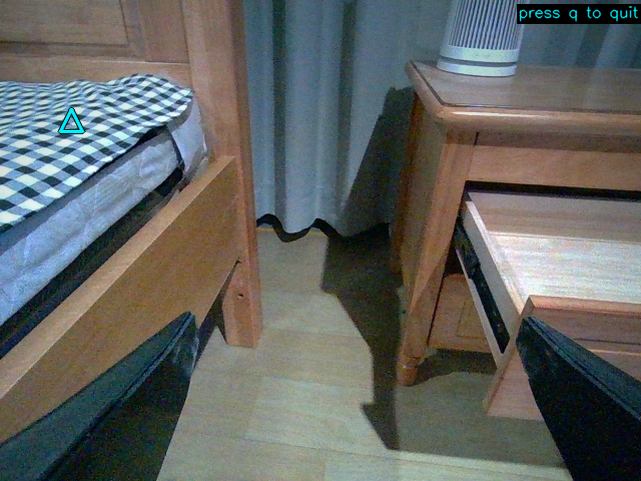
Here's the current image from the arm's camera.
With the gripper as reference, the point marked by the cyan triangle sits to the left.
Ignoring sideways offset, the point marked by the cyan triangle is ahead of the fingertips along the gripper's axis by 284 millimeters.
